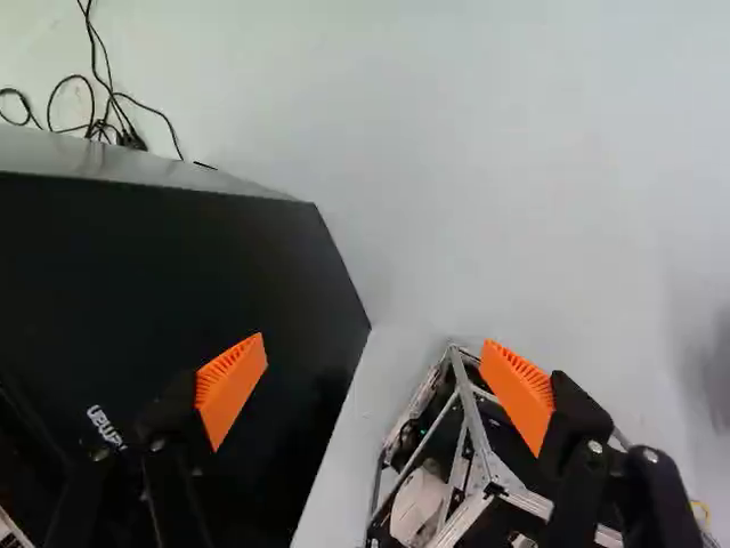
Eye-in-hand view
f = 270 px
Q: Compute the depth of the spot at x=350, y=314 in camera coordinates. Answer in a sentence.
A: The camera sees the spot at x=350, y=314 at a depth of 84.8 cm.
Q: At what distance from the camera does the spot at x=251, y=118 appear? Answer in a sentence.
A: From the lens, the spot at x=251, y=118 is about 84.1 cm away.
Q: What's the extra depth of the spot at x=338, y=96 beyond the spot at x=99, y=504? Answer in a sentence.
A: Behind the spot at x=99, y=504, at a greater camera distance, sits the spot at x=338, y=96, by 71.0 cm.
